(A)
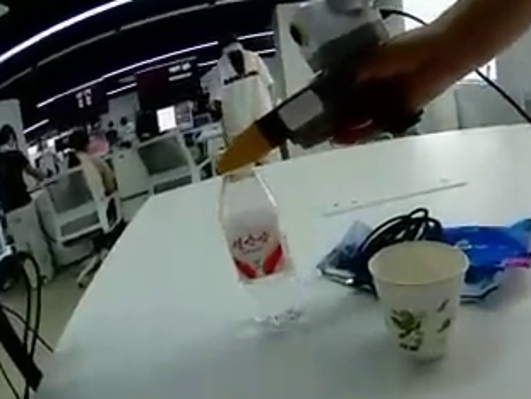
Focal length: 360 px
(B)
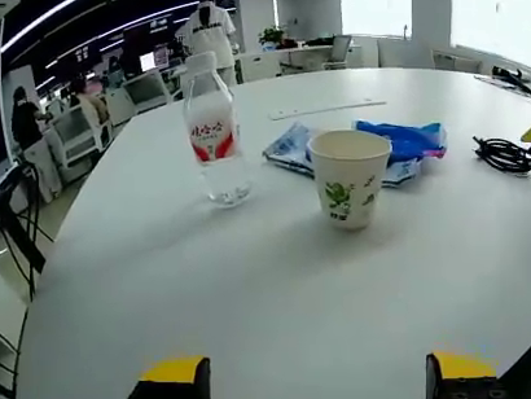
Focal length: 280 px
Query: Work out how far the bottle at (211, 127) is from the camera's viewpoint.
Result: Close to 26.7cm.
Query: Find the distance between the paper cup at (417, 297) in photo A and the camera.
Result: Roughly 22.2cm from the viewpoint.
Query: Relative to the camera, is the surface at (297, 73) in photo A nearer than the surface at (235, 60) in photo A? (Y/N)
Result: N
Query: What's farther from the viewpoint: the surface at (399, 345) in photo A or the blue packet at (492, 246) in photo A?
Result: Probably the blue packet at (492, 246) in photo A.
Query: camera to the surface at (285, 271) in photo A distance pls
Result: Maybe 31.4cm.
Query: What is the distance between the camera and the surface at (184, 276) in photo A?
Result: 51.9cm.
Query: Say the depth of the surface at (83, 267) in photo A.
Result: Depth: 300.6cm.
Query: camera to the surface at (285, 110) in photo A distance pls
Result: Close to 27.2cm.
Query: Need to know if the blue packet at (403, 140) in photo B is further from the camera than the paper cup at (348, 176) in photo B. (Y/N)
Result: Y
